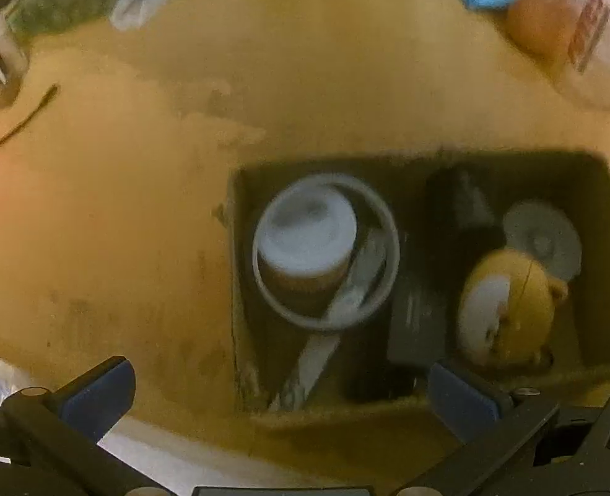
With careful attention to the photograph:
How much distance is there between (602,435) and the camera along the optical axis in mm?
70

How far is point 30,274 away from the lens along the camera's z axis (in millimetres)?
296

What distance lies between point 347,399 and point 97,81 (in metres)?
0.356

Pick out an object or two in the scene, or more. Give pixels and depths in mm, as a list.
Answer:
- grey bowl [386, 280]: 250 mm
- jar [305, 241]: 234 mm
- knife-like blade [317, 354]: 247 mm

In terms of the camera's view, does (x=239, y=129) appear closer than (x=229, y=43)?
Yes

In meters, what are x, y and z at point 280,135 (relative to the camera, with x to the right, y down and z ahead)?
(-0.019, -0.087, 0.348)

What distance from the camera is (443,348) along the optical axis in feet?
0.753

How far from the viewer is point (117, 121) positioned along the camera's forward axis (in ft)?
1.180

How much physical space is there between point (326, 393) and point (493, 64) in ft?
1.111

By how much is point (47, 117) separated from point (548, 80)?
479 mm

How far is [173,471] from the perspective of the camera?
0.239 meters

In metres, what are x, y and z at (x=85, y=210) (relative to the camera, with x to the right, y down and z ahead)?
(-0.165, -0.029, 0.319)

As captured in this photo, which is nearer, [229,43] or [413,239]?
[413,239]

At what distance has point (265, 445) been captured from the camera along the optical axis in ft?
0.809

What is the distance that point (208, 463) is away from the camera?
0.241m

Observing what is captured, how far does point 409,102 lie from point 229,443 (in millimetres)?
293

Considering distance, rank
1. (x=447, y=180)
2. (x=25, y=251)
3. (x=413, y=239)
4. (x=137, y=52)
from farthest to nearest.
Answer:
(x=137, y=52), (x=25, y=251), (x=413, y=239), (x=447, y=180)

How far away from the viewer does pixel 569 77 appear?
1.169 feet
